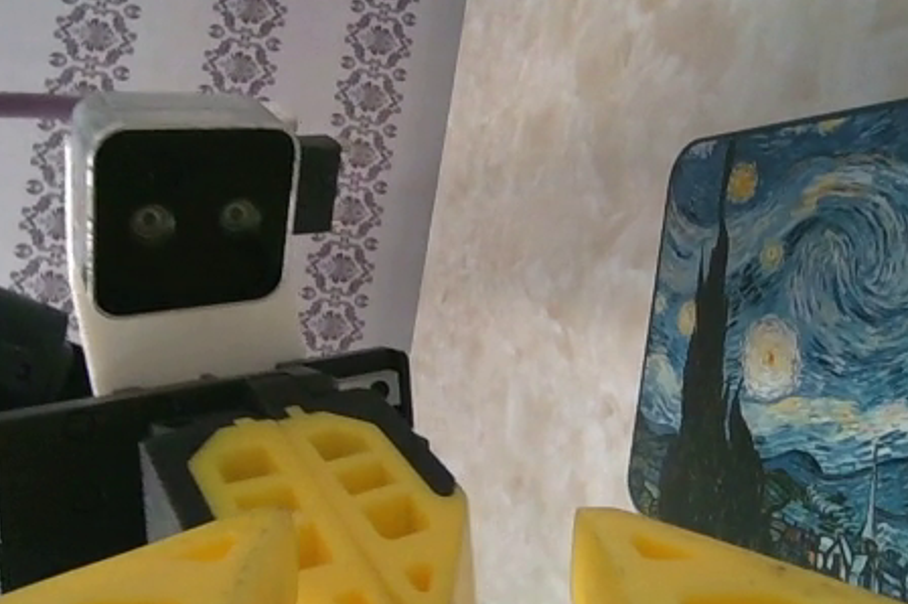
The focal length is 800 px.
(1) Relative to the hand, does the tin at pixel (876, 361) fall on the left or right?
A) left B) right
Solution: B
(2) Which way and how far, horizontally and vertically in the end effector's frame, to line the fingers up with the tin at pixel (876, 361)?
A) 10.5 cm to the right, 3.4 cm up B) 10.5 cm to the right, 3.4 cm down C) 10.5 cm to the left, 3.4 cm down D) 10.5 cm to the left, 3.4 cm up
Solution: B
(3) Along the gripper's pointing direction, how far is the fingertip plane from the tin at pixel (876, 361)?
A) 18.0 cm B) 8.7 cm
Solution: B
